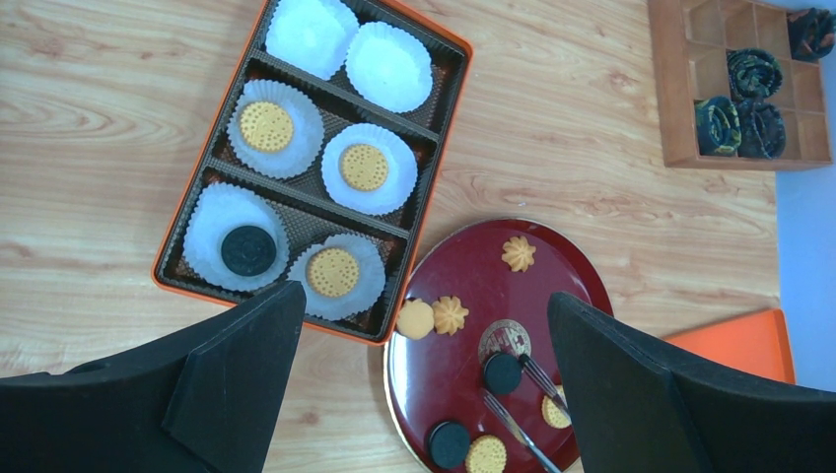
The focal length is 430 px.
After going 0.2 meters forward, am I still short of the dark red plate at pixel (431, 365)?
1: No
2: Yes
1
How much does the wrist need to advance for the fingertips to be even with the golden cookie at pixel (265, 122)?
1: 0.251 meters
2: 0.154 meters
3: 0.408 meters
4: 0.663 meters
1
is the golden cookie at pixel (265, 122) on the gripper's right side
1: No
2: Yes
1
Need the left-right offset of the dark red plate wrt the fingertips.
0.005 meters to the right.
